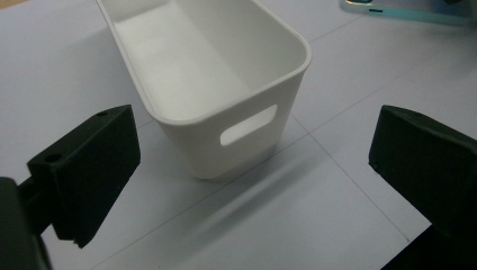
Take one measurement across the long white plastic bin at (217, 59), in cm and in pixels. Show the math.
Physical size ≈ 9.6 cm
Edges: (140, 96), (288, 27)
Size in the image = sqrt((288 - 140)^2 + (96 - 27)^2) = 163 px
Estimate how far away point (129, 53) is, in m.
0.28
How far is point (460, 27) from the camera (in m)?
0.28
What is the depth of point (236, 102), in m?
0.12
